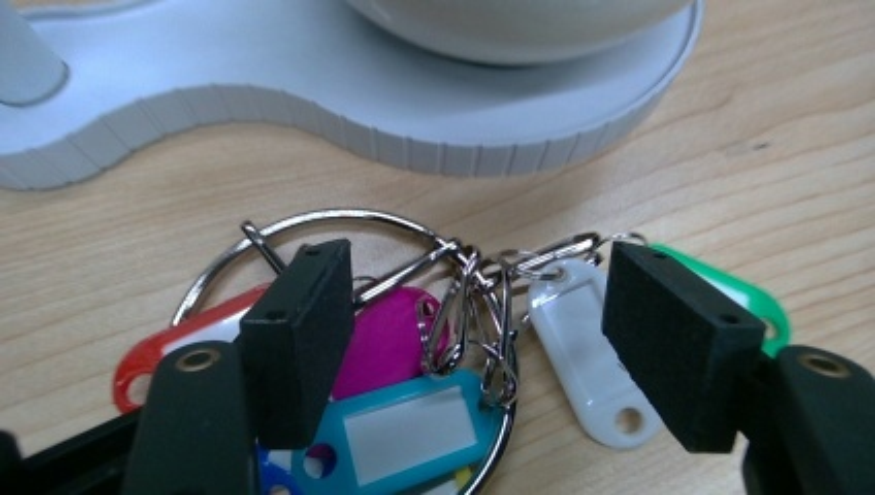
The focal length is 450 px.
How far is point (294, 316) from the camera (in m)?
0.065
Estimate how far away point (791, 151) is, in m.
0.148
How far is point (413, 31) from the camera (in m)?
0.109
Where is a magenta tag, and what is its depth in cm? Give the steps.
Pixel: (384, 351)
Edge pixels: (375, 388), (407, 288)
Size in the image = sqrt((407 - 375)**2 + (388 - 288)**2) = 105 px
True size ~ 2.6 cm
Distance from the camera = focal length * true size / size in the image = 450 * 2.6 / 105 = 11.1 cm
